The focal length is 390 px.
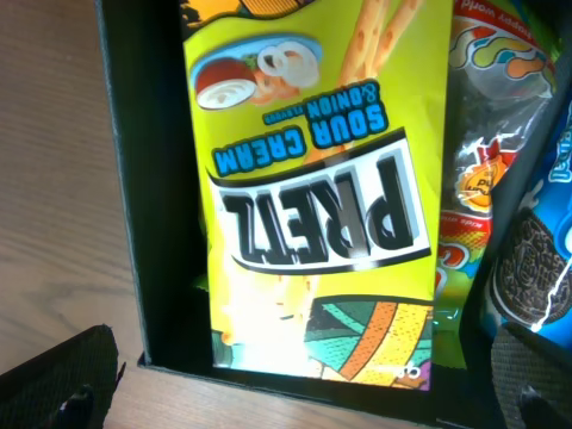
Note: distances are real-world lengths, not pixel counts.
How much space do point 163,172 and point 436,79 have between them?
0.097m

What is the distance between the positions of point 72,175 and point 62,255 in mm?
63

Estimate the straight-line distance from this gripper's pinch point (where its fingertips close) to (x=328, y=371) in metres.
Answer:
0.063

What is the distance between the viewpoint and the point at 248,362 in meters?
0.153

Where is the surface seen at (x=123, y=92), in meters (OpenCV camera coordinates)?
(-0.046, -0.035, 0.111)

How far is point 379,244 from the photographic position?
0.432 feet

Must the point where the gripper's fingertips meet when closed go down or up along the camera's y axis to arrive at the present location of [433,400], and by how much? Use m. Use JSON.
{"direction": "down", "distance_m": 0.040}

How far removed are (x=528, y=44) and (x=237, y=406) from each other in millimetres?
292

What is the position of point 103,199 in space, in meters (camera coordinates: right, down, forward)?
(-0.104, -0.009, 0.224)

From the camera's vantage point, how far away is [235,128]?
0.406ft

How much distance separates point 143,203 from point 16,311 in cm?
23.3

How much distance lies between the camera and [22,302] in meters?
0.285

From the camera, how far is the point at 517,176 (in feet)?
0.557

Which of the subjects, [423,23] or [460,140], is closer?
[423,23]

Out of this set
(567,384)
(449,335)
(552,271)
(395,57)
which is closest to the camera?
(567,384)

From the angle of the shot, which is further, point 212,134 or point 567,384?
point 212,134

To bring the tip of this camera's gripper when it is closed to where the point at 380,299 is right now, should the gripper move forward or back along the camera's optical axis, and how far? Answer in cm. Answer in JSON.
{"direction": "forward", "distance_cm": 4.4}

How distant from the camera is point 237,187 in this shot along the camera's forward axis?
0.428 feet

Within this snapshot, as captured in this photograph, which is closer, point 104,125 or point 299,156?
point 299,156

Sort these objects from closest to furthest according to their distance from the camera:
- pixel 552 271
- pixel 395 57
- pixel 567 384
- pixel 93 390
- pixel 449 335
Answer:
pixel 567 384, pixel 93 390, pixel 395 57, pixel 552 271, pixel 449 335

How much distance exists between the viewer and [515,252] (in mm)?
160

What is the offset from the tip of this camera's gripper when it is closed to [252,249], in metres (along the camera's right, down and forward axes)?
(-0.015, -0.022, 0.044)

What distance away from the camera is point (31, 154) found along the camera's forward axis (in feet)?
0.717

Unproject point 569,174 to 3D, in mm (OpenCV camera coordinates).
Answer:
(105, -15, 138)

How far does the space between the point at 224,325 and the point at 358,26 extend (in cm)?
11.4

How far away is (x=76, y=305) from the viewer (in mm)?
275

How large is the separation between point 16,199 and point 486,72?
0.845ft
